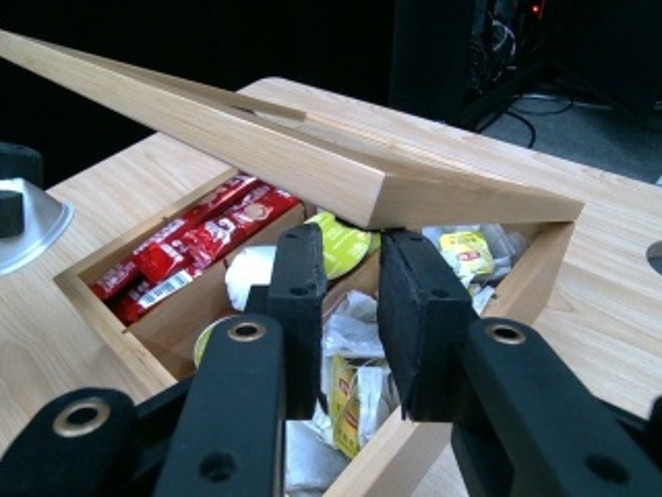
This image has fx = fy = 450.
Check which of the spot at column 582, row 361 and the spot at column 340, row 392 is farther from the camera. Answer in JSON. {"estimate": "spot at column 582, row 361"}
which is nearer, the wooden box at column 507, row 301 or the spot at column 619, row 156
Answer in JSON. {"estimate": "wooden box at column 507, row 301"}
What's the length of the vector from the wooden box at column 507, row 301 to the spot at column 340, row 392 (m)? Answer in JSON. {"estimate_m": 0.094}
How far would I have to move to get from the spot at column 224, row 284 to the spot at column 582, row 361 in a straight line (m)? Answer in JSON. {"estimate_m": 0.226}
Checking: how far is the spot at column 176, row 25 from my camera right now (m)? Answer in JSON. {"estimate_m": 0.998}
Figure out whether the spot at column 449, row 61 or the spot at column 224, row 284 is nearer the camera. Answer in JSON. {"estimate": "spot at column 224, row 284"}
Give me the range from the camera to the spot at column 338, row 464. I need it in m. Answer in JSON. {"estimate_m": 0.187}
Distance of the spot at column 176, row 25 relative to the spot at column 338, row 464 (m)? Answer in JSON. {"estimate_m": 1.064}
